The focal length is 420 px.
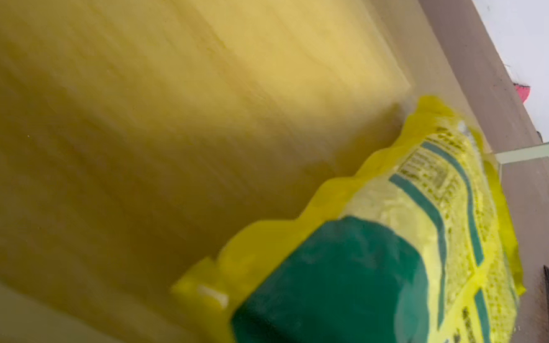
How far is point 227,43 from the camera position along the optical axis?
5.04 inches

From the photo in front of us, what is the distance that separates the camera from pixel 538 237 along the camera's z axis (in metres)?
0.46

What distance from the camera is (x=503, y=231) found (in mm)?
167

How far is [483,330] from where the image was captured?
12.3 centimetres

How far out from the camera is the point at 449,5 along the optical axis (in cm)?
33.6

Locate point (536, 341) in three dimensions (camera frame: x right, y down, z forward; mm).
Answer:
(271, 168, 390)

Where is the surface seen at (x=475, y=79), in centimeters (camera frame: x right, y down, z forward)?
(18.9, -8.1, 35.8)

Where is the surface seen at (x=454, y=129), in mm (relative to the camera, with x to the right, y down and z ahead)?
(68, -14, 146)

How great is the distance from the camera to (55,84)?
0.10 metres

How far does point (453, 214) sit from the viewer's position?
0.383 ft

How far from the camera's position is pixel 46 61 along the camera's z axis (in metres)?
0.10

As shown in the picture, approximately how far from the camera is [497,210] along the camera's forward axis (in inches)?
6.60
